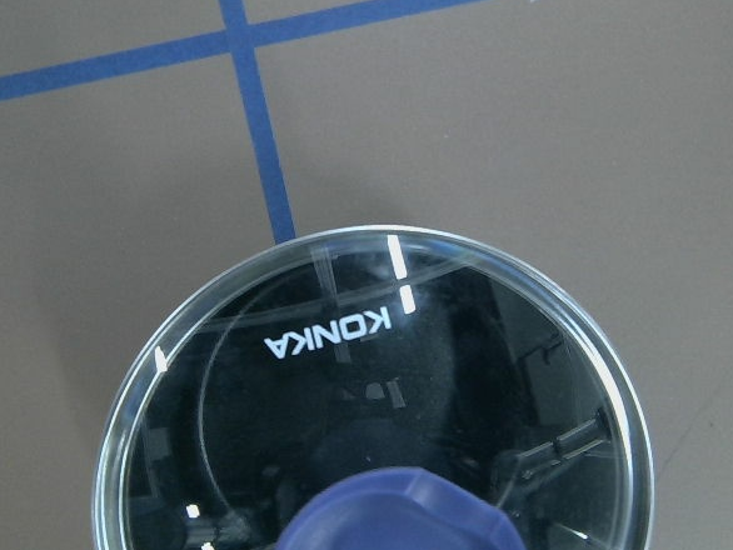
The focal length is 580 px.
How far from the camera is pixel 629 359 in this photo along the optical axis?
279 millimetres

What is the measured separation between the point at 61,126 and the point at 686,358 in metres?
0.31

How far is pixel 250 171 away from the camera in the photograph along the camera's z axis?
26.0cm

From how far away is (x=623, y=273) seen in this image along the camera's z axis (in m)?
0.28

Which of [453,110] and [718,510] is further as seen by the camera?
[718,510]

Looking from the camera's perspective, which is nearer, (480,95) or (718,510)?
(480,95)

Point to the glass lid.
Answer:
(373,391)

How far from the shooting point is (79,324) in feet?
0.85

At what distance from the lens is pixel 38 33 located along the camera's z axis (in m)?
0.25

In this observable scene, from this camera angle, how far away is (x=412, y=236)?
204 millimetres

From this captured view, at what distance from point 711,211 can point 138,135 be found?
0.27 meters

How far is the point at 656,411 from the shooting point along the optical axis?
0.28m

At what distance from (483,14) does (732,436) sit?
0.772 ft

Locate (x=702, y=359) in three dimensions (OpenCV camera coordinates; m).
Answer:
(0.162, 0.041, 0.282)

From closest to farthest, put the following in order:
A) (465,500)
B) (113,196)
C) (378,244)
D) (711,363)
(465,500) < (378,244) < (113,196) < (711,363)

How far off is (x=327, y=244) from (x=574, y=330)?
0.313 ft

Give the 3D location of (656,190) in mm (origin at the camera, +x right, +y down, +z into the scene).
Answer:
(136, -40, 274)

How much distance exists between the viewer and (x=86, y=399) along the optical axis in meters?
0.26
